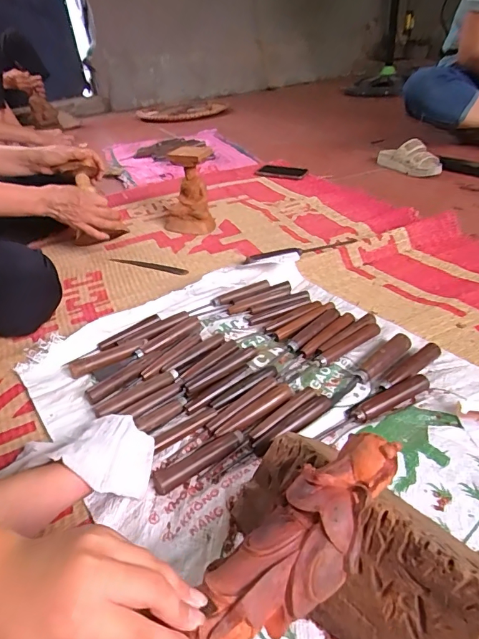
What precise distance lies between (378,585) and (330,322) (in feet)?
1.222

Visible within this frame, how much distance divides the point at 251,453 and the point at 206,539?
0.109 meters

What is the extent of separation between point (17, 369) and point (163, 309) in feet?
0.750

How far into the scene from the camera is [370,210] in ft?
3.284

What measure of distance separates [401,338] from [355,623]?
361 millimetres

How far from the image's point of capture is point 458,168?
3.948 ft

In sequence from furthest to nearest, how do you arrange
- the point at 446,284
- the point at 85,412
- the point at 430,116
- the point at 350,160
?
the point at 350,160 > the point at 430,116 > the point at 446,284 > the point at 85,412

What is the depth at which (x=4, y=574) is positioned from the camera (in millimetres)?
230

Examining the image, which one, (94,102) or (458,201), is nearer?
(458,201)

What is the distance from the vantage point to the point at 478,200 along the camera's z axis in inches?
40.57

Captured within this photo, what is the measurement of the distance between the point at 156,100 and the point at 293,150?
1.326 m

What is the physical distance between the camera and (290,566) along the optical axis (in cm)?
28.6

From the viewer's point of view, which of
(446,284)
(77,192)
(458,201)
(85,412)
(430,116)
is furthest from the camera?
(430,116)

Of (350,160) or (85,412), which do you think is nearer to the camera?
(85,412)

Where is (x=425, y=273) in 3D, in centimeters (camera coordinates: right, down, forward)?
(33.7, -8.4, 76.9)

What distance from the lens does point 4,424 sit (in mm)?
545

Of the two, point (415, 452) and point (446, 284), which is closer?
point (415, 452)

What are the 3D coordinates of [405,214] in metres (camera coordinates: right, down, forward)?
(0.376, -0.238, 0.964)

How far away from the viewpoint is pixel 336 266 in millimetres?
799

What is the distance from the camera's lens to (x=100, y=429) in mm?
464

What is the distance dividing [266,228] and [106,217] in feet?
1.158

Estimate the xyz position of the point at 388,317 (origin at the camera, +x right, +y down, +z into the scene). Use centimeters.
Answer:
(23.1, -0.3, 66.0)

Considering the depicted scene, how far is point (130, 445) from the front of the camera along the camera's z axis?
17.92 inches
